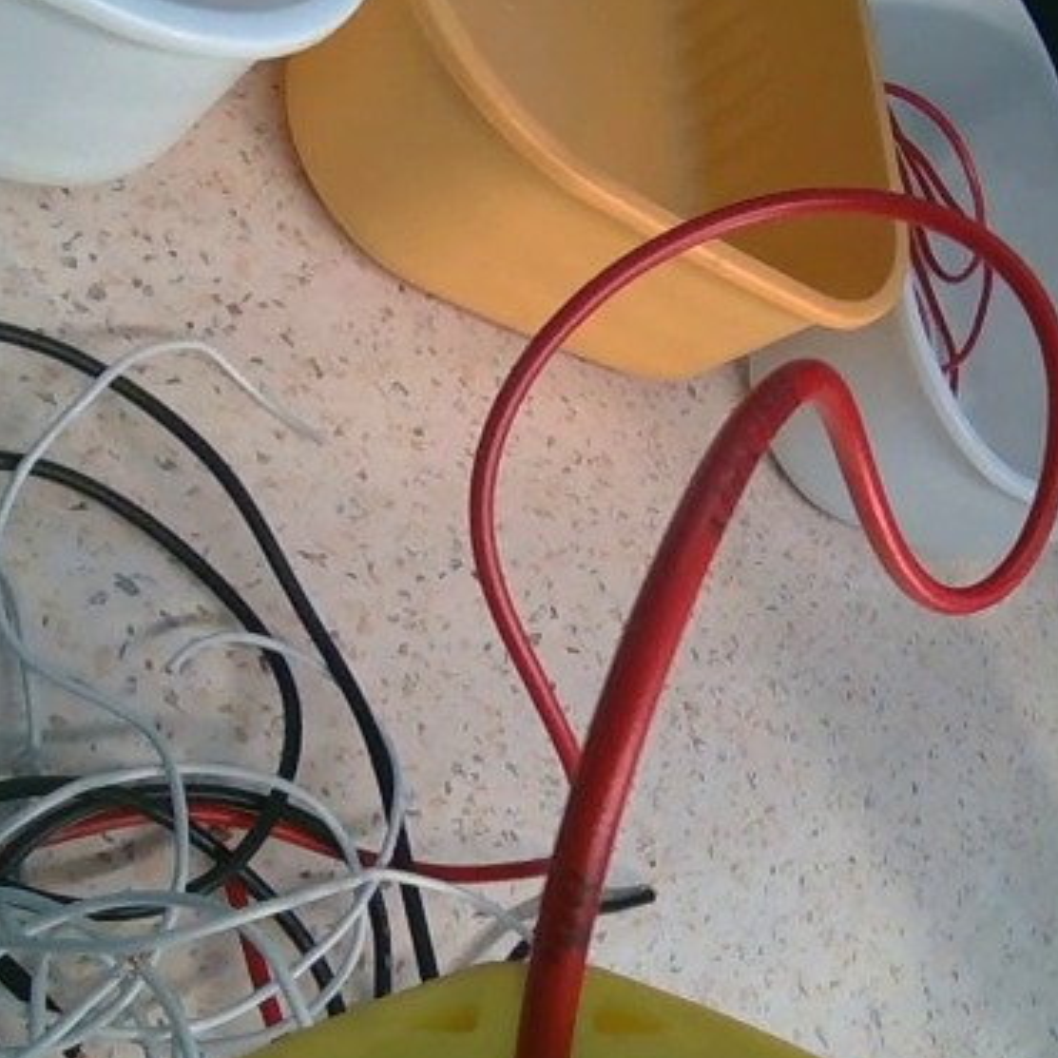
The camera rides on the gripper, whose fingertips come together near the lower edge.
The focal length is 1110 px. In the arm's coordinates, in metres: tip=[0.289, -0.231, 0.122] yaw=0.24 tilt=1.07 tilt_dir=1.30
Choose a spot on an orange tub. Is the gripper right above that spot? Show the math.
Orange tub: pixel (605, 138)
Spot straight below the gripper: (93, 1049)
Gap right in the image ≈ 0.112 m
Gap up in the image ≈ 0.256 m
Image right, in the arm's axes = (cos(yaw), sin(yaw)) = (cos(0.24), sin(0.24)) = (0.971, 0.238)
Image up, in the arm's axes = (-sin(yaw), cos(yaw)) = (-0.238, 0.971)
Move = gap right × image right + gap up × image up = 0.112 × (0.971, 0.238) + 0.256 × (-0.238, 0.971) = (0.048, 0.275) m
Goal = tip + move = (0.289, -0.231) + (0.048, 0.275) = (0.337, 0.044) m
Length of the move = √(0.048² + 0.275²) = 0.279 m
Lined up (within 0.02 m)? 0.279 ≥ 0.02, so no
